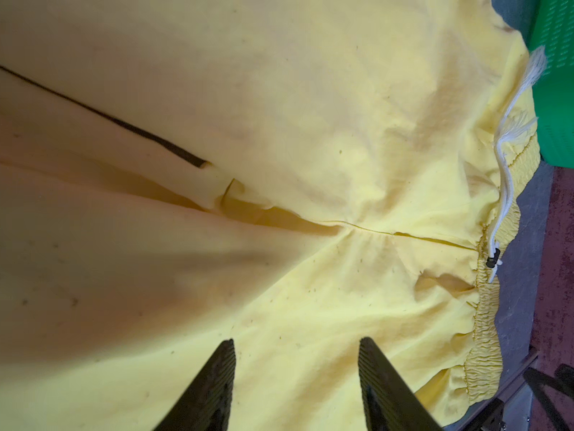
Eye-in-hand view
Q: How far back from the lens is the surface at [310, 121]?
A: 14.5 cm
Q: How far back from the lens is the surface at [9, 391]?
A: 10.4 cm
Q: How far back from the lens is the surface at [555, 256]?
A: 48.6 cm
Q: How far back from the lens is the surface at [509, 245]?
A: 36.5 cm
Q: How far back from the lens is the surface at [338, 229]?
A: 16.2 cm
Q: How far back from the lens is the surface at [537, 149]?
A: 30.9 cm
